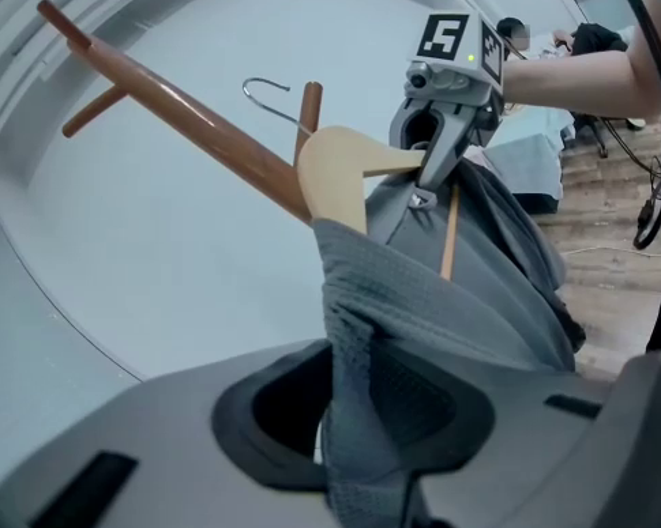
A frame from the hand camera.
1. Work out how far the surface at 335,308 is from the camera's viewpoint. Reply in plain English.
I'd estimate 4.6 inches.
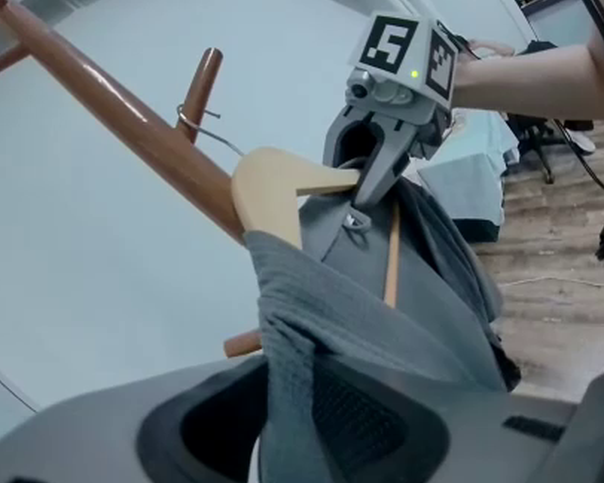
2. Work out how far the surface at 165,257 is from the camera's viewpoint. Reply in plain English.
I'd estimate 23.1 inches.
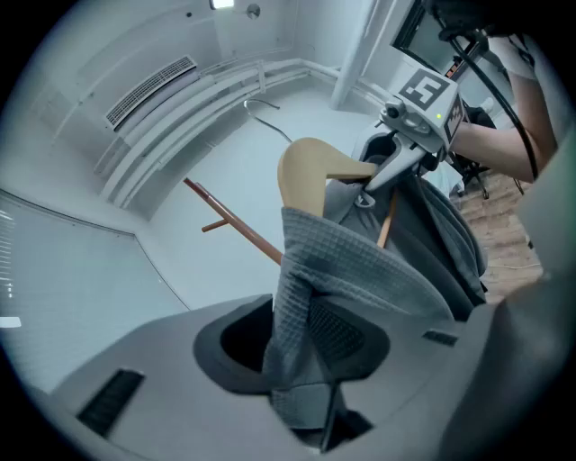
3. Work out how far the surface at 225,179 is from the camera's viewpoint. Reply in plain English.
I'd estimate 34.6 inches.
